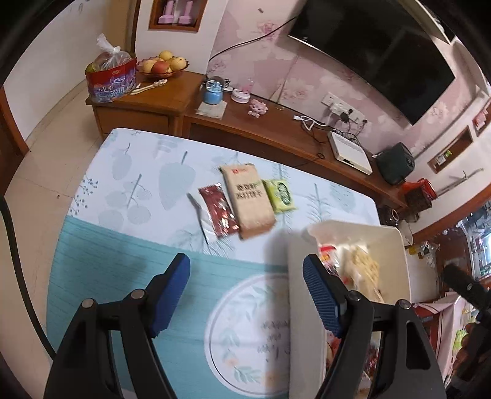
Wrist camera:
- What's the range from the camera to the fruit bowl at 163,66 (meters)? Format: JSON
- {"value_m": 0.599}
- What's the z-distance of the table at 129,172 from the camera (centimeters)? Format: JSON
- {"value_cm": 26.9}
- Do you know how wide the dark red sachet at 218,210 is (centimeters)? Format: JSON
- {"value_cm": 3.3}
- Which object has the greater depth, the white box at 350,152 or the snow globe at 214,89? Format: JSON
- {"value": "white box"}
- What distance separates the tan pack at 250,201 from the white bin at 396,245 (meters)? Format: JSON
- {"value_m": 0.311}
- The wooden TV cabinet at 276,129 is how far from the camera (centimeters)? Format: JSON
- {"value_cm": 92.9}
